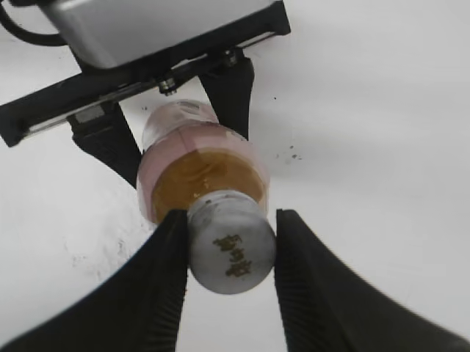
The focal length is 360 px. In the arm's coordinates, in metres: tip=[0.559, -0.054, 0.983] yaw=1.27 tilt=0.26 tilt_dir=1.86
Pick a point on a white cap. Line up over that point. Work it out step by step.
White cap: pixel (233, 243)
Where the gripper would land: (233, 237)
Gap right in the picture ≈ -0.002 m
Gap up in the picture ≈ 0.004 m
Picture right, in the arm's axes = (cos(yaw), sin(yaw)) = (cos(1.27), sin(1.27)) = (0.296, 0.955)
Picture up, in the arm's axes = (-sin(yaw), cos(yaw)) = (-0.955, 0.296)
Move = gap right * picture right + gap up * picture up = -0.002 * (0.296, 0.955) + 0.004 * (-0.955, 0.296) = (-0.004, -0.001) m
Goal = tip + move = (0.559, -0.054) + (-0.004, -0.001) = (0.555, -0.055) m
Length of the move = sqrt((-0.004)^2 + (-0.001)^2) = 0.004 m
Lined up already (within 0.02 m)? 0.004 < 0.02, so yes
